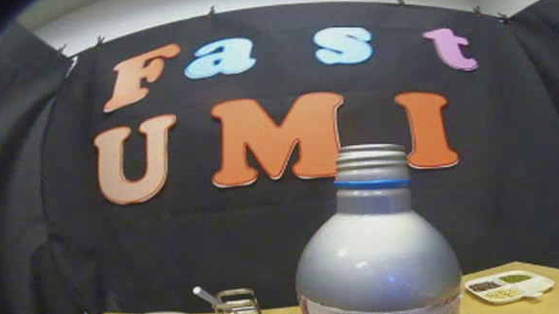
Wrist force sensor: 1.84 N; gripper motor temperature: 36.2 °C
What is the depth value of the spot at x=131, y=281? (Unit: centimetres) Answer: 80.5
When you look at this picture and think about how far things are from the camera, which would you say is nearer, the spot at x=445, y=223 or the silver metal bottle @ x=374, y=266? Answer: silver metal bottle @ x=374, y=266
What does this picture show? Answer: A silver bottle with an open threaded neck stands in front of a black backdrop decorated with colourful letters that spell "Fast UMI".
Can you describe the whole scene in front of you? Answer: A silver bottle with a blue ring around its neck and no cap stands close to me, and a black cloth behind it carries large letters reading "Fast UMI" in orange, light blue and pink. On the right, a white divided dish holding small dark and pale items sits on a light wood-coloured surface. Near the bottom, left of the bottle, there is a shiny metal wire object with a white stick-like piece beside it.
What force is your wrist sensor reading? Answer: My wrist force sensor reads 1.84 N.
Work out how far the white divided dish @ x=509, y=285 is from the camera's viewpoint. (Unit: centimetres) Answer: 46.8
